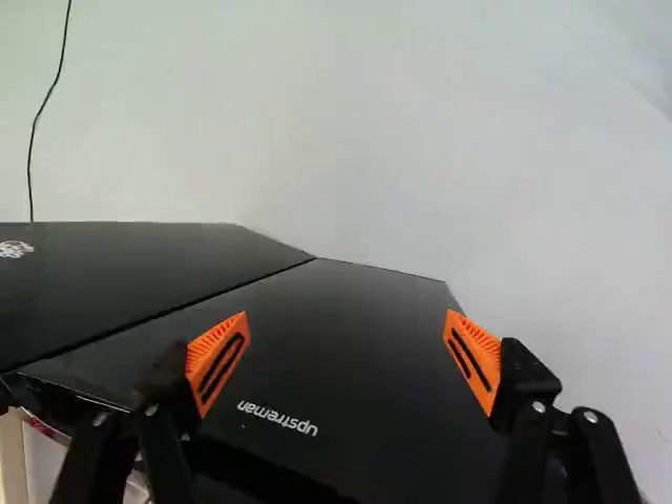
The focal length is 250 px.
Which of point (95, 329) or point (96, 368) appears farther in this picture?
point (95, 329)

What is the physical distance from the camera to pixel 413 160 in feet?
2.757

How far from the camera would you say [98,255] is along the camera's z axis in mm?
435

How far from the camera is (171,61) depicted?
102.2 centimetres

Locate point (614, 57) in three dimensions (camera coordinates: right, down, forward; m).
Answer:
(0.771, -0.588, 0.672)

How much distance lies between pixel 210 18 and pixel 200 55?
0.140 metres

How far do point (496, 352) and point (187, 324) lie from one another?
13.69 inches

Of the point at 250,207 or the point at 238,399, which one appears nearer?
the point at 238,399

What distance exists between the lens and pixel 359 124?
0.866m

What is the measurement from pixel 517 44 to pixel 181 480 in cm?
112.4

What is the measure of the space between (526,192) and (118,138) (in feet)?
5.563

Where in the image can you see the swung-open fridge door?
[336, 368]

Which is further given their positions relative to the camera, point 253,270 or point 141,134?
point 141,134

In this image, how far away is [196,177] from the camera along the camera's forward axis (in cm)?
105.9

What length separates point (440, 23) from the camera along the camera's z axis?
77.0 cm

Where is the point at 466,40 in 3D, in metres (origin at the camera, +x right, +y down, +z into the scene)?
(0.373, -0.685, 0.759)

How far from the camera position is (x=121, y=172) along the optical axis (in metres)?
1.160

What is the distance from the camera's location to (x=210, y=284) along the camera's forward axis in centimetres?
46.6
